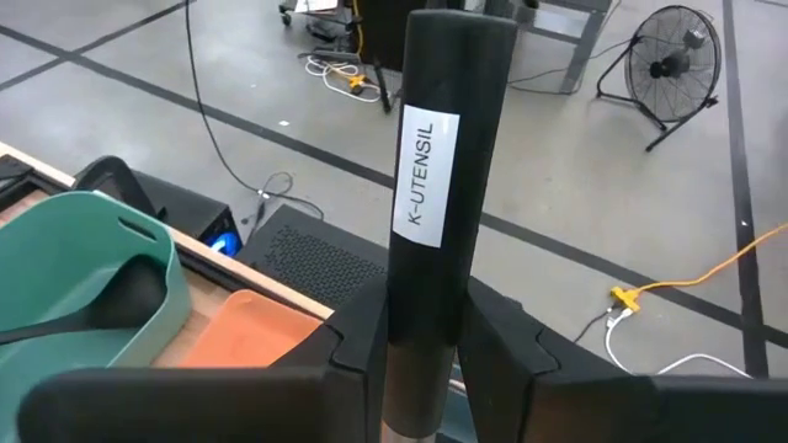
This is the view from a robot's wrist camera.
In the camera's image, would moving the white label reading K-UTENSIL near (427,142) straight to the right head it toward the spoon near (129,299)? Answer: No.
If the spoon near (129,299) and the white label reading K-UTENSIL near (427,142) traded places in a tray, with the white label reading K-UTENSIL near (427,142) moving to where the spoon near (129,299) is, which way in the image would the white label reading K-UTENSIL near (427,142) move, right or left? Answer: Left.
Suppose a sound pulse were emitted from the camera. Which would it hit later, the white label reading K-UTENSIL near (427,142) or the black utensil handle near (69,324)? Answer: The black utensil handle.
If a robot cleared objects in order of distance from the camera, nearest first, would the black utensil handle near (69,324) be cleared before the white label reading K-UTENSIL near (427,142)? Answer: No.
